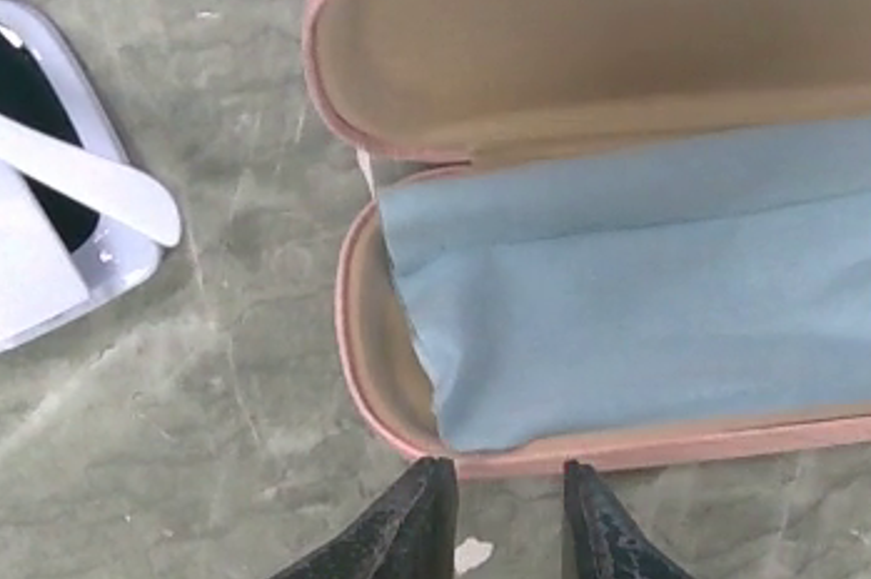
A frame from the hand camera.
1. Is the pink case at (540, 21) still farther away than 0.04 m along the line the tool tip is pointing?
yes
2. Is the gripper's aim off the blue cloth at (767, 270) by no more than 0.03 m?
no
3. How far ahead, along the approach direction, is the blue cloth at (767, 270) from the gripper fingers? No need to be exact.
0.06 m
